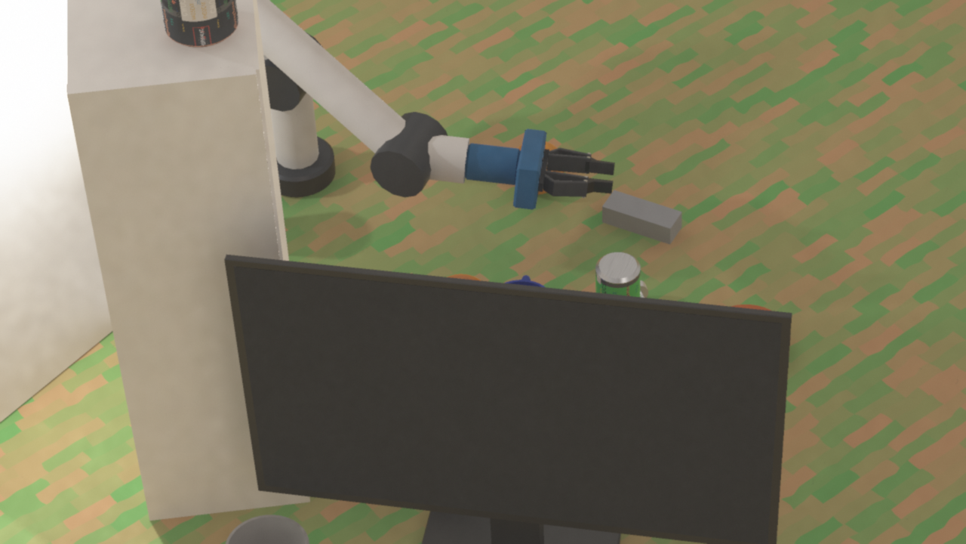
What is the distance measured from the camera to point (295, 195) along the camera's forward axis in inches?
129.68

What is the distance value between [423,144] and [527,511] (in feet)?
1.78

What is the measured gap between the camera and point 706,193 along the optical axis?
327.9cm

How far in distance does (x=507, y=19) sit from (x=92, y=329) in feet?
2.64

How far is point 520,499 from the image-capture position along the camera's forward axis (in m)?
2.75

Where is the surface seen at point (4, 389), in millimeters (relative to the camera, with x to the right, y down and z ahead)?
(-567, 139, 3008)

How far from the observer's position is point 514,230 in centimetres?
324.1

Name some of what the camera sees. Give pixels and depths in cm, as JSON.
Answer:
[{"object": "block", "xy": [641, 217], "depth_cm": 321.0}]

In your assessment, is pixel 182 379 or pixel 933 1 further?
pixel 933 1

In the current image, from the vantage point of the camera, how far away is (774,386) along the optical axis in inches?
100.65

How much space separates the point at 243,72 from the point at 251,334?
0.31 metres

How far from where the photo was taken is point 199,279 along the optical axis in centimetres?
266.3

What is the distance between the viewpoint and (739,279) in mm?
3161

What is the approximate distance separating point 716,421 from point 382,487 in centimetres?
39.9

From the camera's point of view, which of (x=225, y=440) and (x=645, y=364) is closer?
(x=645, y=364)

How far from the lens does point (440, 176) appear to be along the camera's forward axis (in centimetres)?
310.2

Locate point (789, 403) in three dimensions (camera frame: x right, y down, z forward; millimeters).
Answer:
(363, 156, 3007)

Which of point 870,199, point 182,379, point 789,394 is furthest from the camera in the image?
point 870,199
